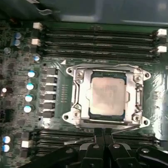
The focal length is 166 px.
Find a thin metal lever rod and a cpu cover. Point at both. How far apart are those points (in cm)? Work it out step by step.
Thin metal lever rod: pixel (78, 141), depth ≈ 18.6 cm
Cpu cover: pixel (79, 92), depth ≈ 19.4 cm
Gap in the image plane ≈ 5.4 cm
Depth gap = 19.4 - 18.6 = 0.8 cm
Total distance = √(gap in the image plane² + depth gap²) = √(5.4² + 0.8²) = 5.5 cm
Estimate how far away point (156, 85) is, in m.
0.199
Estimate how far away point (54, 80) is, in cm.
19.6
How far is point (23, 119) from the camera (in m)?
0.196
